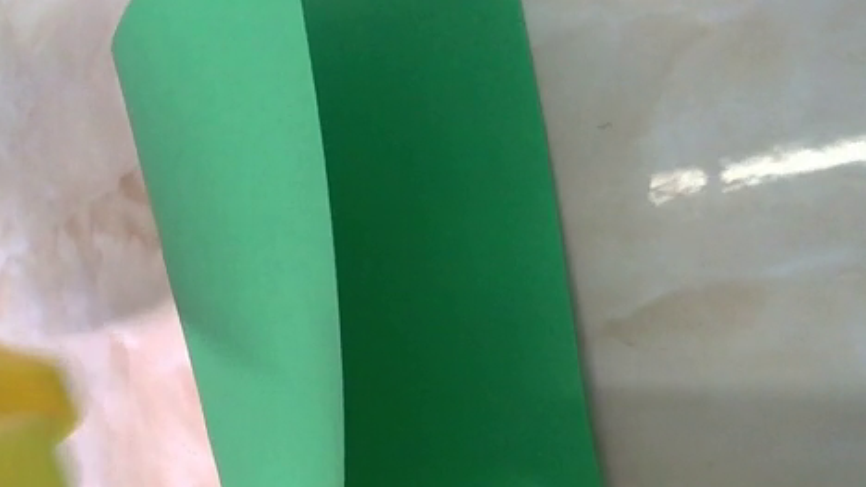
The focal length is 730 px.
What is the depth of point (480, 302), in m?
0.106
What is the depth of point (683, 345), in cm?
9.2
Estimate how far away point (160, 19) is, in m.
0.147
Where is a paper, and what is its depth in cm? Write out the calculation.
Position in the image: (470, 454)
Edges: (336, 245), (555, 209)
Size in pixels = sqrt((555 - 336)^2 + (245 - 209)^2) = 222 px
Actual size ≈ 3.4 cm
Distance = focal length * actual size / size in pixels = 730 * 3.4 / 222 = 11.2 cm
